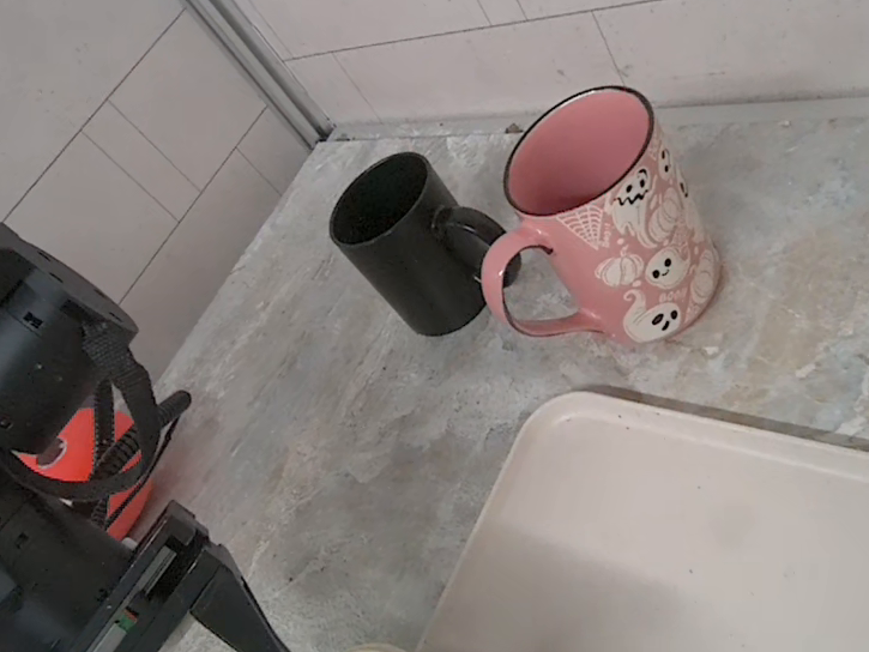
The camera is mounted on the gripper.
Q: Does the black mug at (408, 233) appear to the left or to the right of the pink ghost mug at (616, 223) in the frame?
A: Left
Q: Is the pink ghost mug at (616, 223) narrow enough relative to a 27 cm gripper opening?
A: Yes
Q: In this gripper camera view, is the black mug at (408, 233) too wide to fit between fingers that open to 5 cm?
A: Yes
